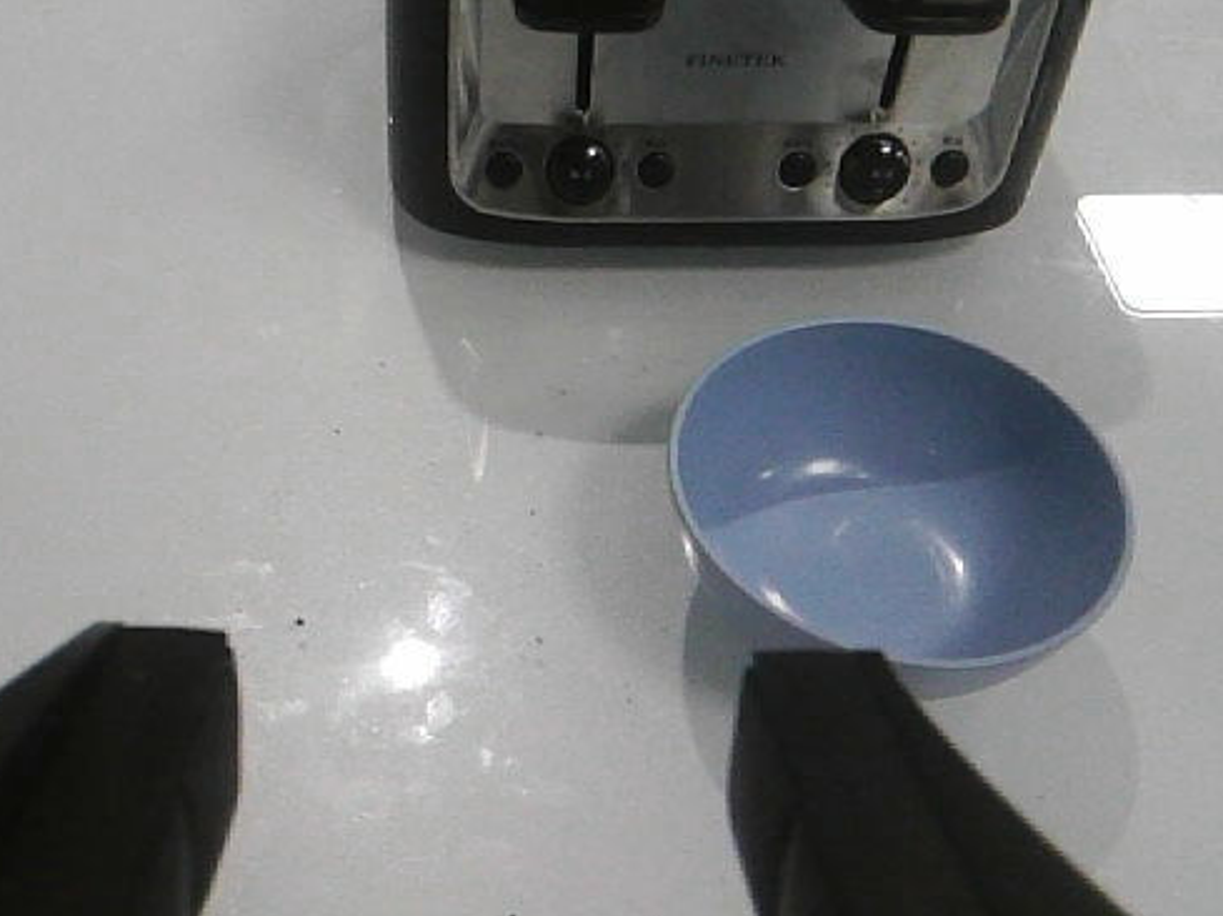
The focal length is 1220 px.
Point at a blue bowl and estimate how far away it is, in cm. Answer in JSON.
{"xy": [889, 494], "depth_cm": 42.5}
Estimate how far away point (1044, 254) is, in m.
0.52
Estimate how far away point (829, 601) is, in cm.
40.2
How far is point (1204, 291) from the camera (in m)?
0.51
